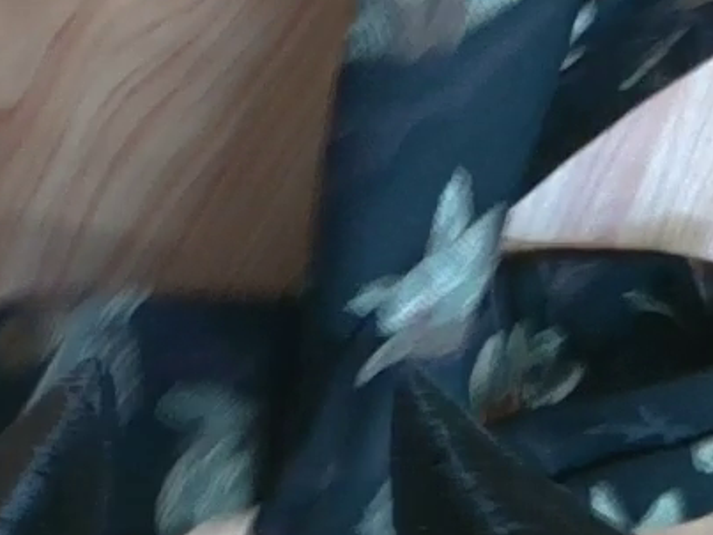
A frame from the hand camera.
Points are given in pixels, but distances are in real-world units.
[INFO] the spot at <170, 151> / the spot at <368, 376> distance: 5 centimetres
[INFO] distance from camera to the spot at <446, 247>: 18 centimetres
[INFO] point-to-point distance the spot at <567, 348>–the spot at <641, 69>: 5 centimetres
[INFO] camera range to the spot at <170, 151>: 20 centimetres
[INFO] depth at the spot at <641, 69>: 19 centimetres
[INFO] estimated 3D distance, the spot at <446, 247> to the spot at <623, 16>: 5 centimetres
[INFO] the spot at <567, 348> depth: 21 centimetres
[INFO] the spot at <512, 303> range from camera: 21 centimetres
